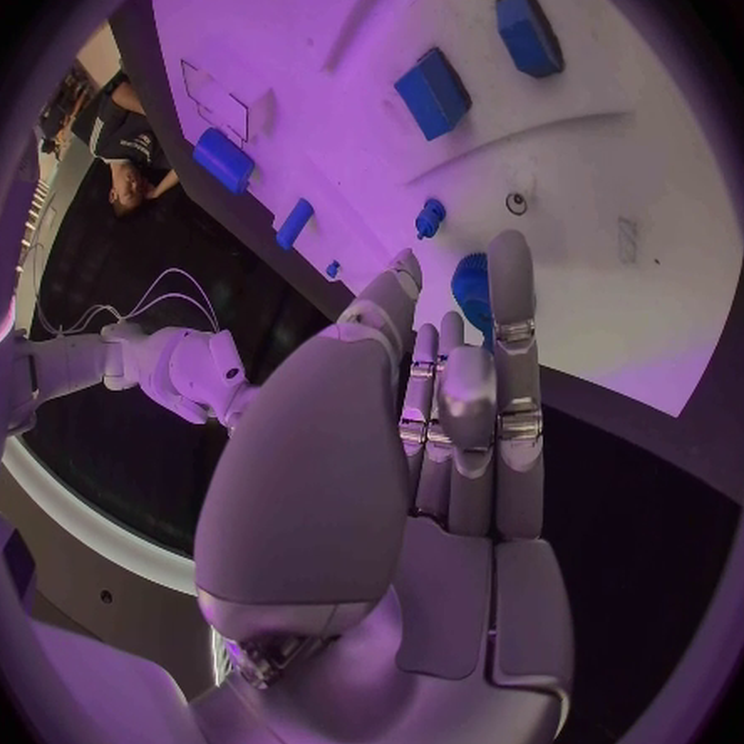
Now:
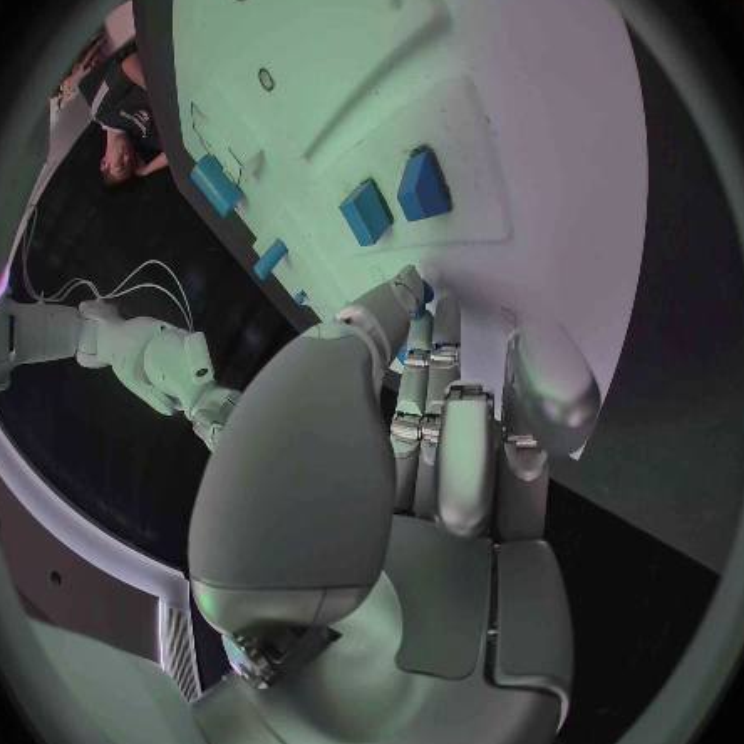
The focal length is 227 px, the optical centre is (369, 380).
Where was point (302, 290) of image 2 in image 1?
[334, 260]
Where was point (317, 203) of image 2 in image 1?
[349, 126]
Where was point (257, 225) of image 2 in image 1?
[273, 196]
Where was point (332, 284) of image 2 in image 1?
[373, 239]
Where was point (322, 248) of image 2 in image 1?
[358, 193]
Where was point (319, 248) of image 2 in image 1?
[354, 195]
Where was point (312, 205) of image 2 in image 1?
[342, 133]
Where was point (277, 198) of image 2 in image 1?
[295, 147]
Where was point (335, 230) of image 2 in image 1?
[377, 156]
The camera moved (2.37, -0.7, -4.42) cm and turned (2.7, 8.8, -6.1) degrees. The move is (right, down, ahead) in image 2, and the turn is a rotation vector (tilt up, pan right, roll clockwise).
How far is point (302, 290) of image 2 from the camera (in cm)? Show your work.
Match in image 1: (334, 260)
Lens distortion: too large to triangulate
Depth ≈ 27.5 cm
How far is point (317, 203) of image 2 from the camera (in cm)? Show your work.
Match in image 1: (349, 126)
Lens distortion: too large to triangulate
Depth ≈ 14.2 cm
